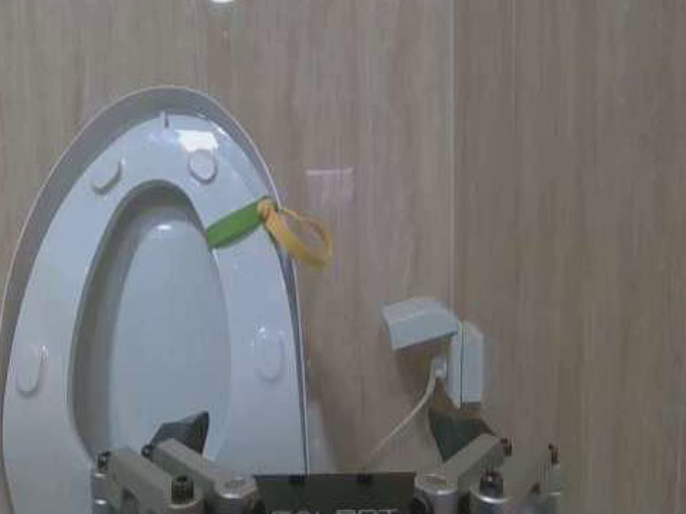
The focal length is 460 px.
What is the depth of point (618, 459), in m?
0.436
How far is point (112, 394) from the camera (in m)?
0.603
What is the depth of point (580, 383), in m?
0.495
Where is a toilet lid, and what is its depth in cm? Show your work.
Position in the image: (136, 327)
Opposite edges: (0, 323), (296, 308)
Size in the image = sqrt((296 - 0)**2 + (323 - 308)**2) = 296 px
Real size ~ 36.3 cm
Depth = focal length * real size / size in the image = 460 * 36.3 / 296 = 56.4 cm
